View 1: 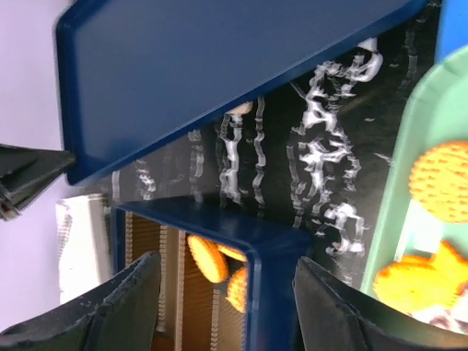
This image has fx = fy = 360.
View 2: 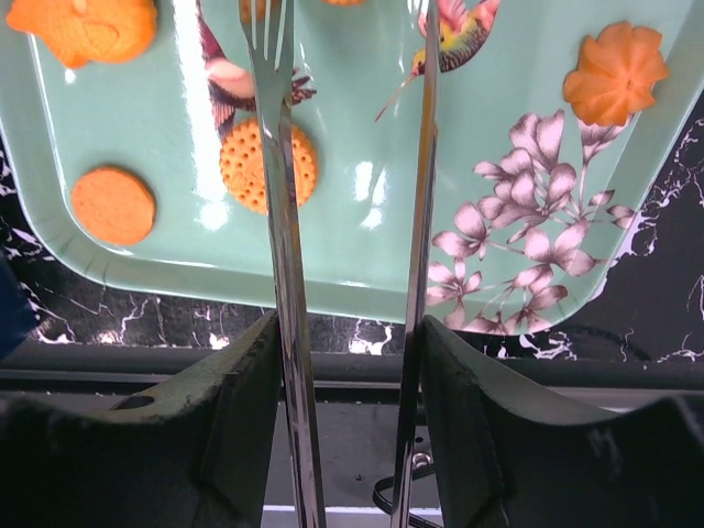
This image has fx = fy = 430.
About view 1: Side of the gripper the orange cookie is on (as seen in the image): right
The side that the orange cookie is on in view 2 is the left.
